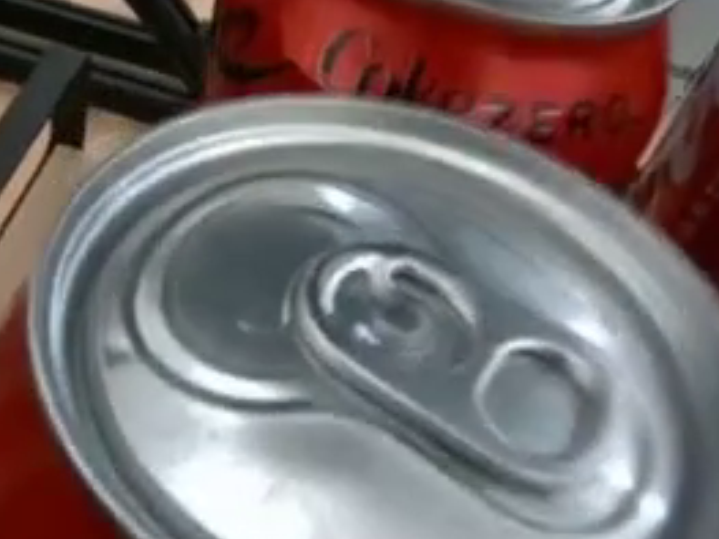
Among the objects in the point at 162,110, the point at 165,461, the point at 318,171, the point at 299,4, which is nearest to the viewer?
the point at 165,461

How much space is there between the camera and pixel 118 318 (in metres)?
0.07

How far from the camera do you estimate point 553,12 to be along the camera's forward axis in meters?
0.12

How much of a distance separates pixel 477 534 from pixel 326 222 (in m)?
0.03

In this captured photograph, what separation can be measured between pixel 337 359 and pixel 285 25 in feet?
0.21

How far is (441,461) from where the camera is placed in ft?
0.24

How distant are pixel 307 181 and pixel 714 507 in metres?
0.05

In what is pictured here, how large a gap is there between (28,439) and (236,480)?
1.8 cm

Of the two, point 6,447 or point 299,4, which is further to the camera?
point 299,4

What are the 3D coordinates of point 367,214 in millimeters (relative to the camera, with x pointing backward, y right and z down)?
(-89, 0, -5)

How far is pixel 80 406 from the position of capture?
69mm

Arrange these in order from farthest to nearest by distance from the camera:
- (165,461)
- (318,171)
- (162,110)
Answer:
(162,110)
(318,171)
(165,461)

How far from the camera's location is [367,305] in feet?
0.27

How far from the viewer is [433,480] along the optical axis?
7.3 cm

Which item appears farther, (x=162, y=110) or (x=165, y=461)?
(x=162, y=110)

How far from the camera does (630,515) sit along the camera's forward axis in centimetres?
7.5

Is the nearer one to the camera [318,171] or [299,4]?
[318,171]

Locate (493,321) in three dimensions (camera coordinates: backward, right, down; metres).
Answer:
(-0.084, 0.012, 0.005)

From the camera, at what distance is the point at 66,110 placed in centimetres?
23.4

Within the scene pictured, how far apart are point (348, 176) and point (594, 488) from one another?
3.7 cm

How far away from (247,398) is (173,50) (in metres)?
0.43

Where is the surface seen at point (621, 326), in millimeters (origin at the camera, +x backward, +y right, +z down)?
(-87, 24, 6)

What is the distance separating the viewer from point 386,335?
0.261 ft
